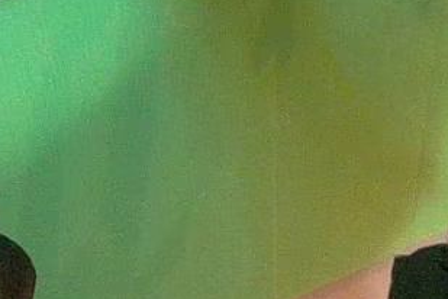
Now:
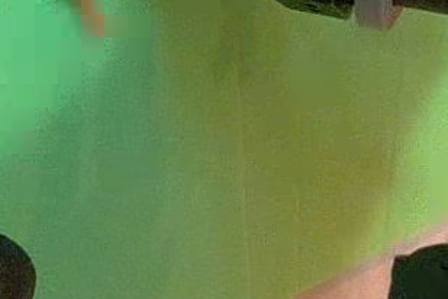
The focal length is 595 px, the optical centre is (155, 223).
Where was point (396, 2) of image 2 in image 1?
moved
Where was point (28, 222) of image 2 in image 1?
[66, 203]
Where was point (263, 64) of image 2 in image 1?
[301, 55]
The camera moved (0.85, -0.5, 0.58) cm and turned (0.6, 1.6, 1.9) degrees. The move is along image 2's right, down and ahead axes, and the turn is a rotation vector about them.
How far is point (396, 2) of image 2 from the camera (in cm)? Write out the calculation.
Same point in image 1: it moved, so can't triangulate
Estimated depth ≈ 17.6 cm
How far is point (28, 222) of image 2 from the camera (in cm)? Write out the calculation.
Same point in image 1: (66, 203)
Lens distortion: small
With the camera's turn undone = (66, 203) rotated by (-0.6, -1.6, -1.9) degrees = (48, 212)
Shift in x = 48 − 28 = 20 px
Pixels from centre = 48 − 155 = -107 px
Depth = (focal length × move right − pixels from centre × move ahead) / shift = (595 × 0.85 − (-107) × 0.58) / 20 = (505.75 − (-62.06)) / 20 = 567.81 / 20 = 28.4 cm
